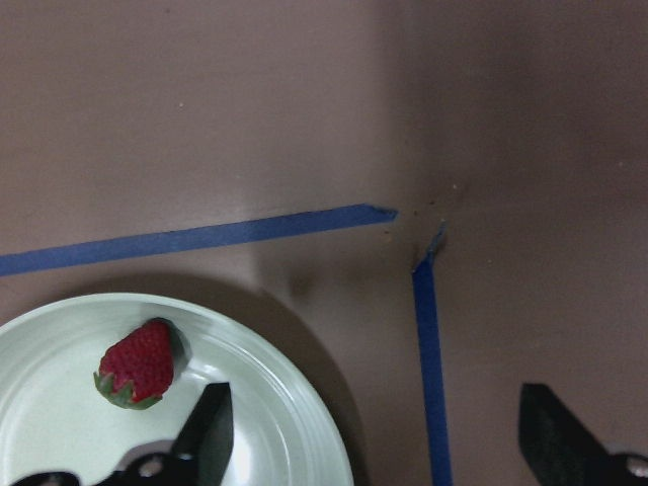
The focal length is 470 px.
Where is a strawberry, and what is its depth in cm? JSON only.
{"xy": [134, 377], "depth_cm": 19.7}
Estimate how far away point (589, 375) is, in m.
0.228
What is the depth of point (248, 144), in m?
0.213
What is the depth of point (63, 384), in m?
0.222
